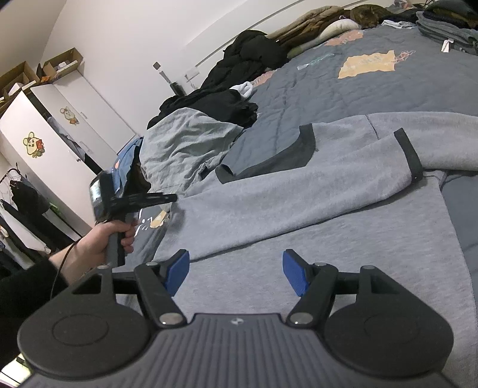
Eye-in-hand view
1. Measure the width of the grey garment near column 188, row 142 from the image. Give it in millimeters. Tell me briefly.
263 mm
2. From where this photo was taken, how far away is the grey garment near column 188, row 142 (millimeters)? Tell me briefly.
Estimated at 592 mm.
